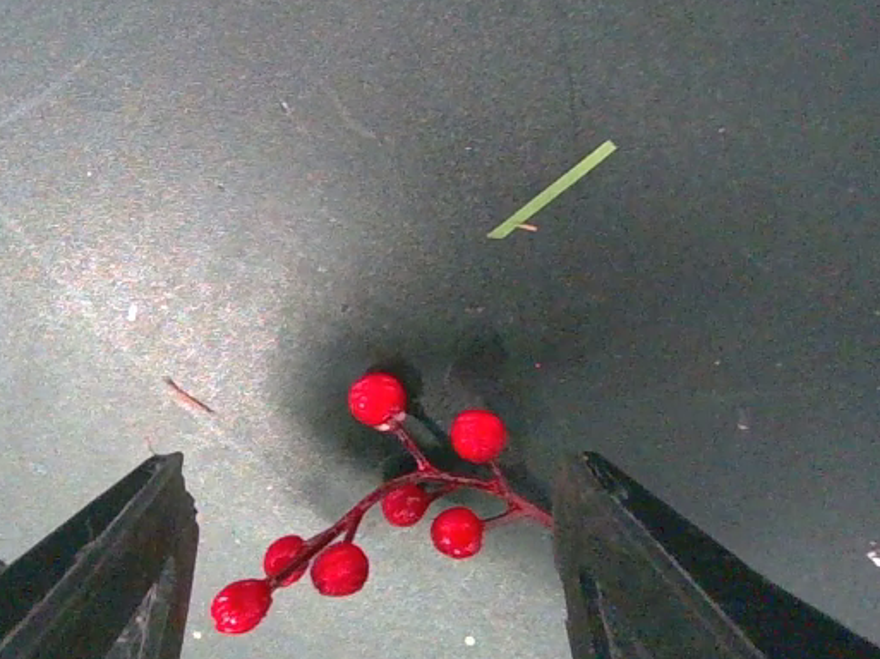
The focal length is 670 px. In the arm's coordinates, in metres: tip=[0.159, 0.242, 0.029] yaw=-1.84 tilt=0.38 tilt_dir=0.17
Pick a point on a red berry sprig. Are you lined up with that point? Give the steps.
Red berry sprig: pixel (374, 399)
Spot straight below the gripper: (394, 433)
Error right in the image ≈ -0.003 m
Error up in the image ≈ 0.006 m
Image right, in the arm's axes = (cos(yaw), sin(yaw)) = (cos(-1.84), sin(-1.84)) = (-0.266, -0.964)
Image up, in the arm's axes = (-sin(yaw), cos(yaw)) = (0.964, -0.266)
Move = error right * image right + error up * image up = -0.003 * (-0.266, -0.964) + 0.006 * (0.964, -0.266) = (0.007, 0.001) m
New position = tip + move = (0.159, 0.242) + (0.007, 0.001) = (0.166, 0.243) m
Distance to move = sqrt(0.007^2 + 0.001^2) = 0.007 m
Lined up (within 0.02 m)? 0.007 < 0.02, so yes
